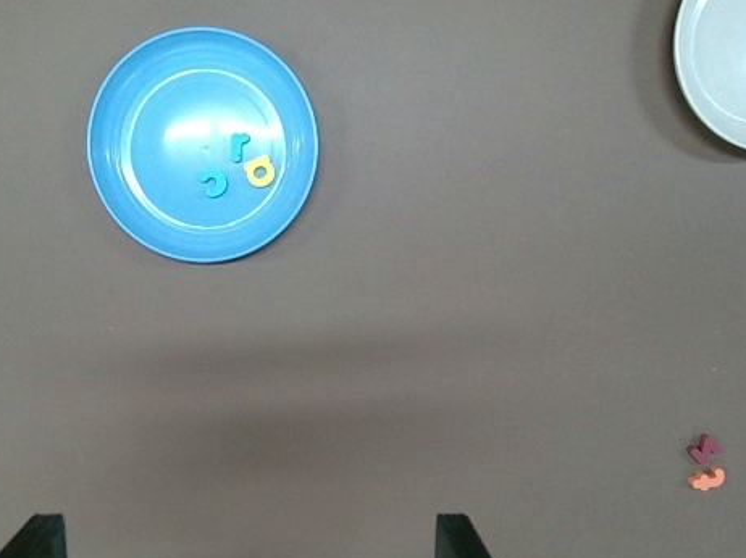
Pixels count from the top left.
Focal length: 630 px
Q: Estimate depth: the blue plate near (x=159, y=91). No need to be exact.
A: Approx. 0.54m
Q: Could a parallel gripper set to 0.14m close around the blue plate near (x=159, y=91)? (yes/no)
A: No
